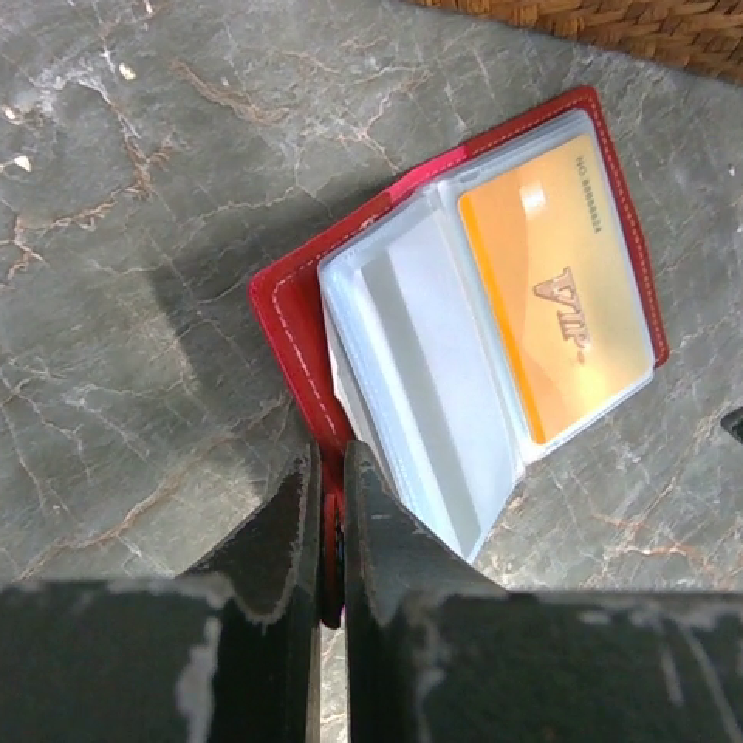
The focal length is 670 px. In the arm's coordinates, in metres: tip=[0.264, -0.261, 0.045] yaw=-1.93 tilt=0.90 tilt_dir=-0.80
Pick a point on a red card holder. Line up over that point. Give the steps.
Red card holder: at (285, 301)
Going straight down, the gripper lands at: (272, 432)
Offset right in the image ≈ -0.012 m
Offset up in the image ≈ 0.034 m
Image right, in the arm's axes = (cos(yaw), sin(yaw)) = (cos(-1.93), sin(-1.93)) = (-0.352, -0.936)
Image up, in the arm's axes = (-sin(yaw), cos(yaw)) = (0.936, -0.352)
Move = offset right · image right + offset up · image up = -0.012 · (-0.352, -0.936) + 0.034 · (0.936, -0.352) = (0.036, -0.001) m
Goal = tip + move = (0.264, -0.261) + (0.036, -0.001) = (0.300, -0.262) m
Distance to move = √(0.036² + (-0.001)²) = 0.036 m
Lined up before the move (within 0.02 m)? 0.036 ≥ 0.02, so no
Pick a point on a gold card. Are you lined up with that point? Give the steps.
Gold card: at (539, 220)
Going straight down, the gripper lands at: (272, 432)
Offset right in the image ≈ 0.081 m
Offset up in the image ≈ 0.059 m
Image right, in the arm's axes = (cos(yaw), sin(yaw)) = (cos(-1.93), sin(-1.93)) = (-0.352, -0.936)
Image up, in the arm's axes = (-sin(yaw), cos(yaw)) = (0.936, -0.352)
Move = offset right · image right + offset up · image up = 0.081 · (-0.352, -0.936) + 0.059 · (0.936, -0.352) = (0.027, -0.097) m
Goal = tip + move = (0.264, -0.261) + (0.027, -0.097) = (0.291, -0.358) m
Distance to move = √(0.027² + (-0.097)²) = 0.101 m
Lined up (within 0.02 m)? 0.101 ≥ 0.02, so no
